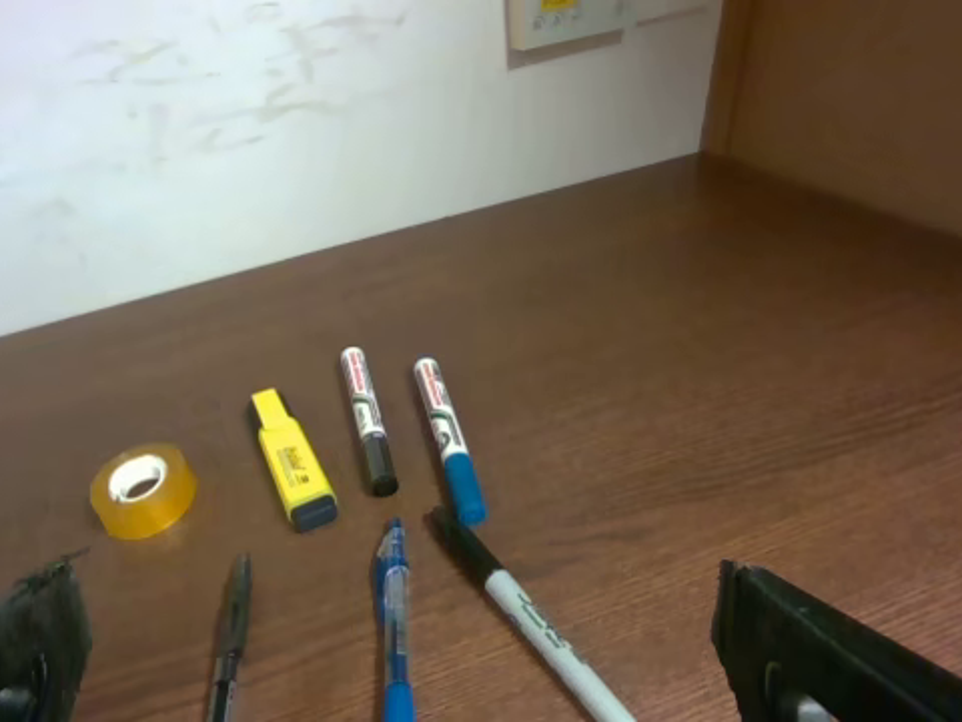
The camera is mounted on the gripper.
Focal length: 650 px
* **gap fingertips the yellow highlighter:** 25 centimetres.
